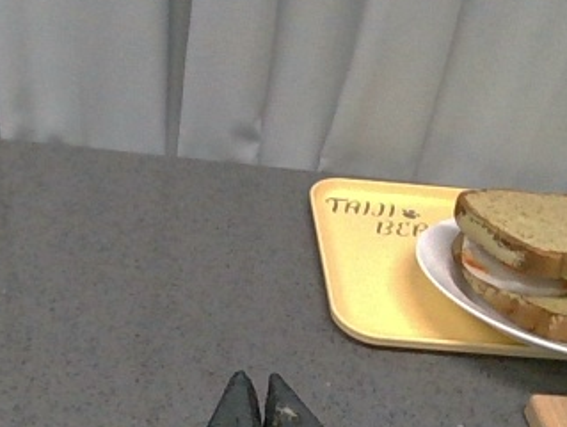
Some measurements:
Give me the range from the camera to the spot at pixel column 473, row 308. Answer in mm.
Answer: ~499 millimetres.
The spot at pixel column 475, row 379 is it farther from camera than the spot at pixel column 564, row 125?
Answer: No.
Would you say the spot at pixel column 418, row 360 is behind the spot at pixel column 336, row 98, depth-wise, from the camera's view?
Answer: No.
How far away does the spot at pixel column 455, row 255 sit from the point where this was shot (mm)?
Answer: ~572 millimetres.
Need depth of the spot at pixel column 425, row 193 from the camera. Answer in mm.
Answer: ~704 millimetres.
